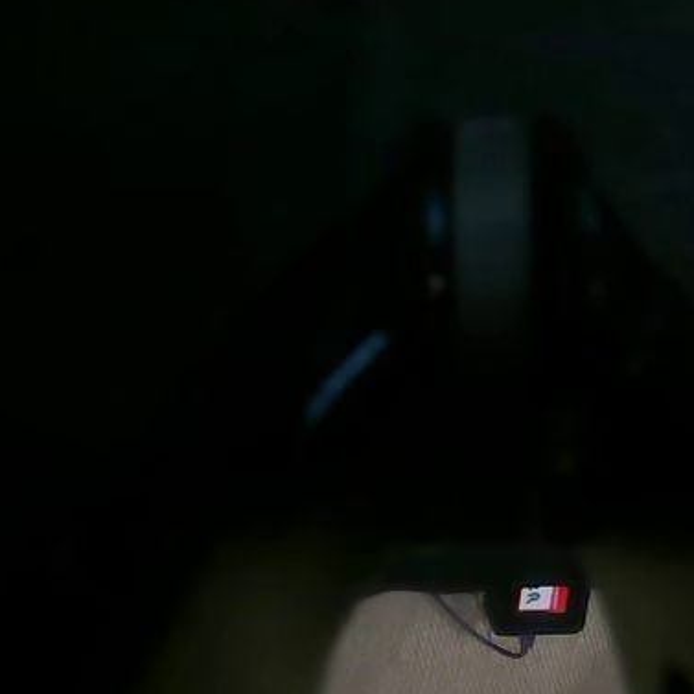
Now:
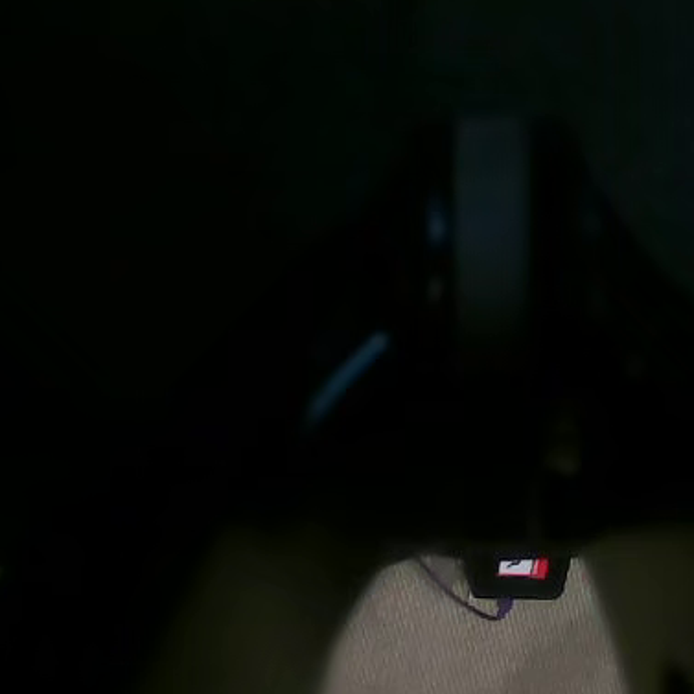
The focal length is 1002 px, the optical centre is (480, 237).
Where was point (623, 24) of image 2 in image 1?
[557, 85]
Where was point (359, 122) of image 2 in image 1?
[314, 188]
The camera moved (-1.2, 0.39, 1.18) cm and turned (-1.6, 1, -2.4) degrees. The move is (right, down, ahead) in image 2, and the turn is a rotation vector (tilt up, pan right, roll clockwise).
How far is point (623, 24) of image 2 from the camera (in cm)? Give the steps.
In image 1: (557, 85)
Lens distortion: small
With the camera's turn undone = (557, 85) rotated by (1.6, -1, 2.4) degrees = (547, 59)
Disparity in x = 547 - 623 = -76 px
Pixels from centre = 547 - 480 = 67 px
Depth = (focal length · move right - pixels from centre · move ahead) / disparity = (1002 · (-1.2) - 67 · 1.18) / (-76) = (-1202.4 - 79.06) / (-76) = -1281.46 / (-76) = 16.9 cm
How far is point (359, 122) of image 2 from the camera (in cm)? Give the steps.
In image 1: (314, 188)
Lens distortion: small
With the camera's turn undone = (314, 188) rotated by (1.6, -1, 2.4) degrees = (298, 152)
Disparity in x = 298 - 359 = -61 px
Pixels from centre = 298 - 480 = -182 px
Depth = (focal length · move right - pixels from centre · move ahead) / disparity = (1002 · (-1.2) - (-182) · 1.18) / (-61) = (-1202.4 - (-214.76)) / (-61) = -987.64 / (-61) = 16.2 cm
